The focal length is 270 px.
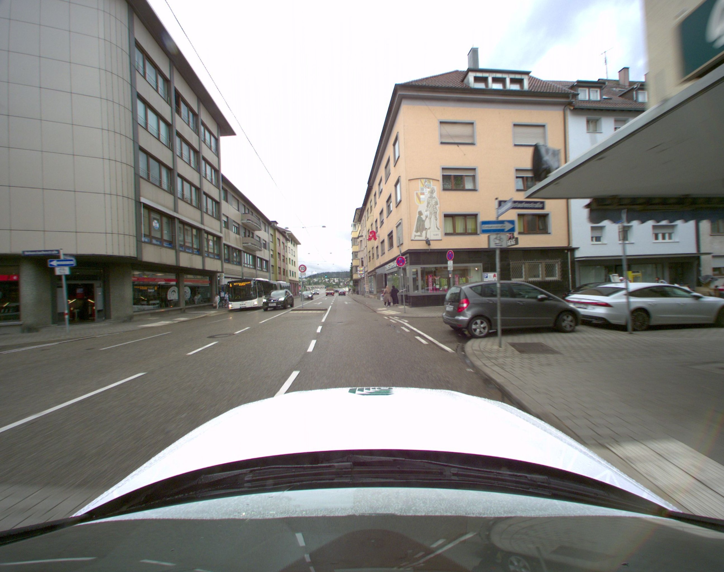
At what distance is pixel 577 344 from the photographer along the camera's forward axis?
19.7ft

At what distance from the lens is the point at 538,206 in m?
6.25

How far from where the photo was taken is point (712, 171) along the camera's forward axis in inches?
126

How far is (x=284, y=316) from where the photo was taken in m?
14.9

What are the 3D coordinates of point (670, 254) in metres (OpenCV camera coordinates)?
(21.80, -2.12, 19.46)

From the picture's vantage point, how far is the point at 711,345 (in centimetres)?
549

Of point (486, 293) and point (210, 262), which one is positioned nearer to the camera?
point (486, 293)

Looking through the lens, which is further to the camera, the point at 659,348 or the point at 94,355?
the point at 94,355

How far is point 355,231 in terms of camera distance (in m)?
61.4

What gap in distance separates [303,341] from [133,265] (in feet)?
49.0

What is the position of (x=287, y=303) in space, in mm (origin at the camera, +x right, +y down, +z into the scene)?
(-6444, 1557, 21972)

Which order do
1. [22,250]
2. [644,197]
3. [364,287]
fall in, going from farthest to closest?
[364,287] → [22,250] → [644,197]

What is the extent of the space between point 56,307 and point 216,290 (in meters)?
13.4

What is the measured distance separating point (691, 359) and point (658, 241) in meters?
23.0

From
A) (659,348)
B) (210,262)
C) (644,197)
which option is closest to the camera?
(644,197)

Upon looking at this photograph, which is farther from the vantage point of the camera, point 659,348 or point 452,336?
point 452,336

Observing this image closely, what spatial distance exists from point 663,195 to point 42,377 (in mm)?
11860

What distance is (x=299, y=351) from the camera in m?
6.68

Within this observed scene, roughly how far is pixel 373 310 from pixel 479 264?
8086 mm

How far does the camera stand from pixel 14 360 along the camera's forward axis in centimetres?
672

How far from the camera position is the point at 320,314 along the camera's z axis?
15881 millimetres

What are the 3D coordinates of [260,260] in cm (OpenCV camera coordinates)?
(-1734, -380, 4406)

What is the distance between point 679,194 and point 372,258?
33.2m
